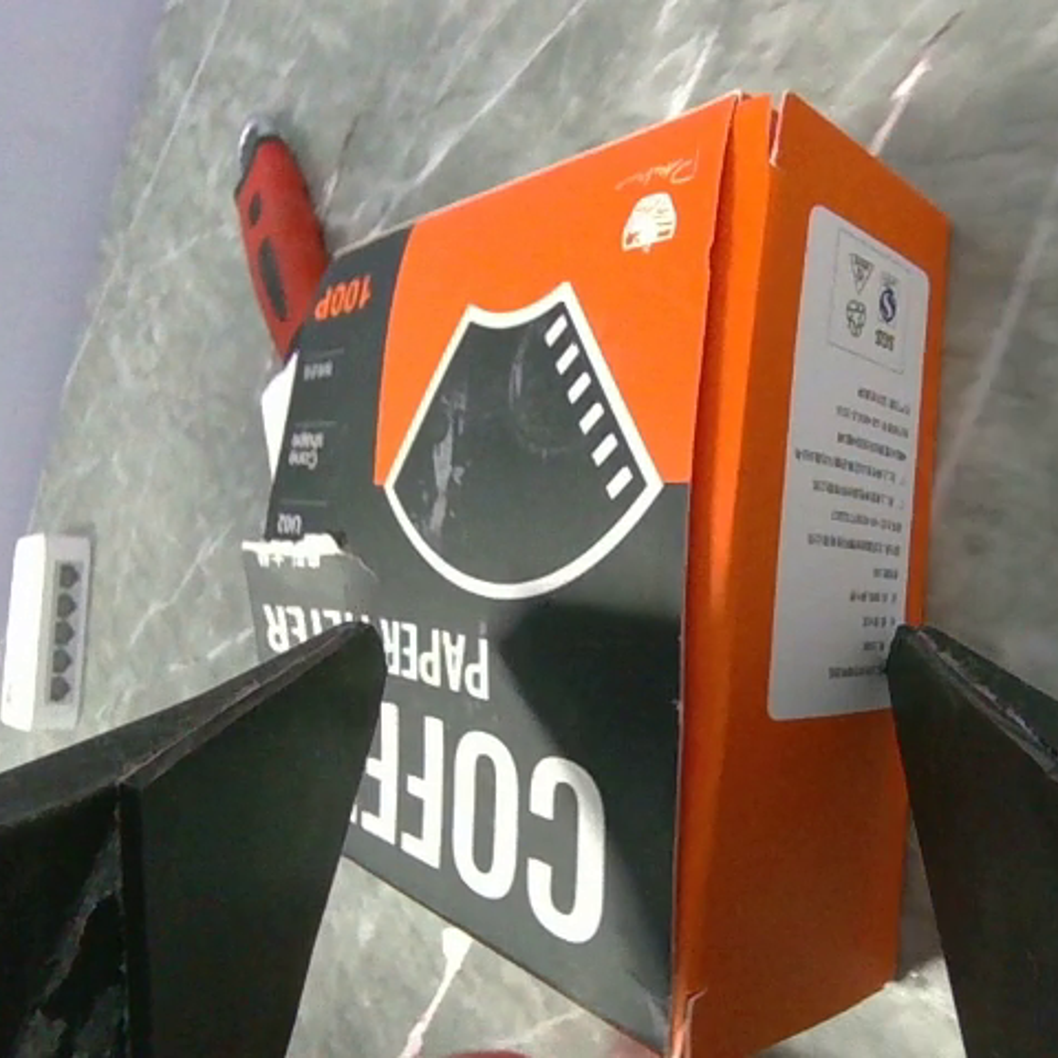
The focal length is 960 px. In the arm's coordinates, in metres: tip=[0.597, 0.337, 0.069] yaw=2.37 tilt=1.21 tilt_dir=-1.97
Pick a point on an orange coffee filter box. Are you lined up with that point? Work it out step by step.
Orange coffee filter box: pixel (602, 596)
Where the gripper would land if lowered vertically: (634, 644)
Error right in the image ≈ 0.006 m, ignoring height (the point only appears left of the landing spot because of the viewpoint)
Error up in the image ≈ 0.006 m
Image right, in the arm's axes = (cos(yaw), sin(yaw)) = (cos(2.37), sin(2.37)) = (-0.717, 0.697)
Image up, in the arm's axes = (-sin(yaw), cos(yaw)) = (-0.697, -0.717)
Move = error right × image right + error up × image up = 0.006 × (-0.717, 0.697) + 0.006 × (-0.697, -0.717) = (-0.008, 0.000) m
Goal = tip + move = (0.597, 0.337) + (-0.008, 0.000) = (0.589, 0.337) m
Distance to move = √((-0.008)² + 0.000²) = 0.008 m
Lined up (within 0.02 m)? 0.008 < 0.02, so yes
